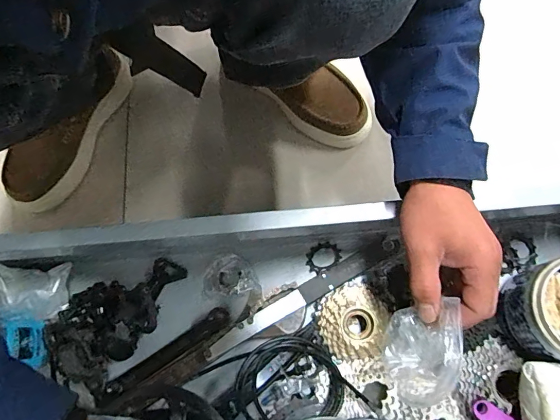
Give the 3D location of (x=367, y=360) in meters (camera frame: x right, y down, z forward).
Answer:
(0.106, 0.181, 0.487)

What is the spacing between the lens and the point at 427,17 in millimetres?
348

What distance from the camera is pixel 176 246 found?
0.57 m

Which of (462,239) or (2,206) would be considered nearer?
(462,239)

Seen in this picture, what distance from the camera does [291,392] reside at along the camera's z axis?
0.49 meters

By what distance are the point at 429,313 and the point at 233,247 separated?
28.8 cm

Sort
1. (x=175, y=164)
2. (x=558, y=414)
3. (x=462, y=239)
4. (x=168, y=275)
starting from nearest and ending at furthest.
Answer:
(x=462, y=239)
(x=558, y=414)
(x=168, y=275)
(x=175, y=164)

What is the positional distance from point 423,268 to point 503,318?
0.720ft

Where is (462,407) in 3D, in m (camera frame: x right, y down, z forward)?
(0.212, 0.230, 0.465)

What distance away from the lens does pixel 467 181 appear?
362 mm

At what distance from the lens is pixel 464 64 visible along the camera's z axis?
1.180ft

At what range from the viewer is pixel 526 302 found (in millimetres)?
433

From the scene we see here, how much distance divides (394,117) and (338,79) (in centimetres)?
23.9

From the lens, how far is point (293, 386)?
49.8 centimetres

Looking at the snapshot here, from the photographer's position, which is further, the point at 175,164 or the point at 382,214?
the point at 175,164

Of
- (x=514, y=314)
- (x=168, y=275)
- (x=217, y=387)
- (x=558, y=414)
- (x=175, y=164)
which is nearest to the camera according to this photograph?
(x=558, y=414)

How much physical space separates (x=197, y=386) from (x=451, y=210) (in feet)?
1.22

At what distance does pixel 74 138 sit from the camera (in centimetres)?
61.3

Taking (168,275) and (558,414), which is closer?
(558,414)

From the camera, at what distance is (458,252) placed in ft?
1.10

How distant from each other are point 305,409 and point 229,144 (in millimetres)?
400

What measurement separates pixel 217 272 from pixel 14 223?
341 mm

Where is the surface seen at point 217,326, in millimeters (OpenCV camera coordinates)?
(-79, 150, 529)
